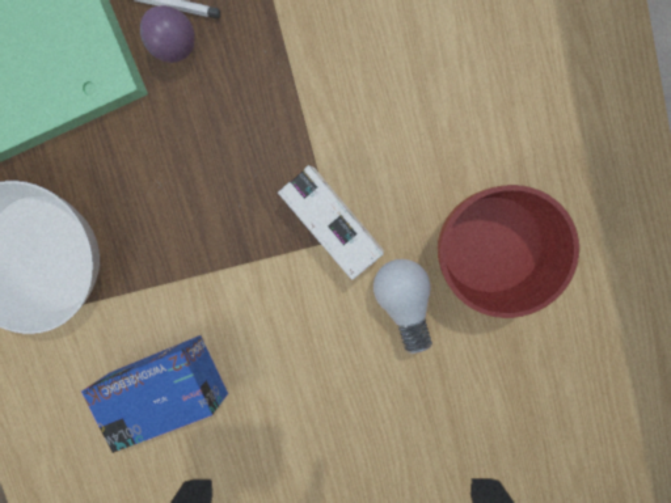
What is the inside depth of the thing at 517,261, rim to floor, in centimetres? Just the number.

4.9

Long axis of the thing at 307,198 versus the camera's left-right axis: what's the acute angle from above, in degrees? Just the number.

50

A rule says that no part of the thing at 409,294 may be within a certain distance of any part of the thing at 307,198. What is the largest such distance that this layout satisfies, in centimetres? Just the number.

0.9

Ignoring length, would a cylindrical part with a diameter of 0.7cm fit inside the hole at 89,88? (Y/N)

Y.

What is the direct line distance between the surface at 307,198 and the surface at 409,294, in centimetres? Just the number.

11.4

